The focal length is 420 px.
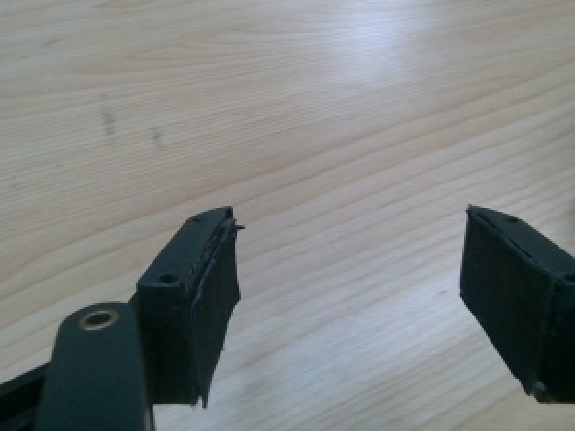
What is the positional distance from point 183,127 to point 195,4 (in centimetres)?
10.2

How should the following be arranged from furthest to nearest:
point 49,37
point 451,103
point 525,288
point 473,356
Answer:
point 49,37
point 451,103
point 473,356
point 525,288

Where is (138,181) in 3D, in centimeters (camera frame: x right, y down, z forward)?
(-6.6, -1.5, 19.0)

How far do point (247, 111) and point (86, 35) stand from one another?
0.367 ft

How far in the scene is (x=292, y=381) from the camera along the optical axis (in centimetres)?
14.5

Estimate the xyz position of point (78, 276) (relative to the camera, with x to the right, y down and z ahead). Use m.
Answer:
(-0.081, 0.024, 0.167)

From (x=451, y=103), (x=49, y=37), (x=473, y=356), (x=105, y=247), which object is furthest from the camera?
(x=49, y=37)

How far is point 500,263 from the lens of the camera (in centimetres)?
8.5

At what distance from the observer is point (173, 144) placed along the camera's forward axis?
20.1 centimetres

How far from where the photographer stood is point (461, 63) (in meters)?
0.233

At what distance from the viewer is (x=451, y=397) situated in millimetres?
142

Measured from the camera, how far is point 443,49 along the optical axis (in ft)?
0.784

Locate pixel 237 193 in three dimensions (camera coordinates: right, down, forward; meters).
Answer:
(-0.021, -0.010, 0.187)

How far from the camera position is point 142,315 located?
2.83 inches

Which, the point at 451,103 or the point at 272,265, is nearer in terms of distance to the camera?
the point at 272,265

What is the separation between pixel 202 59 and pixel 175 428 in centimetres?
18.3

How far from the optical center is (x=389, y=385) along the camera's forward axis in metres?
0.144

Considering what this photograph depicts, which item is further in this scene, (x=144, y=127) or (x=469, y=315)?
(x=144, y=127)

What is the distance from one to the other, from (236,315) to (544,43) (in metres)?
0.238

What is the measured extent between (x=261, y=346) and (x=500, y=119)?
163 mm

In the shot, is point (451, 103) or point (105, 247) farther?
point (451, 103)

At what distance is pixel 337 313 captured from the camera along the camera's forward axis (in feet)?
0.518

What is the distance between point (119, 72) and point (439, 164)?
17.3 centimetres
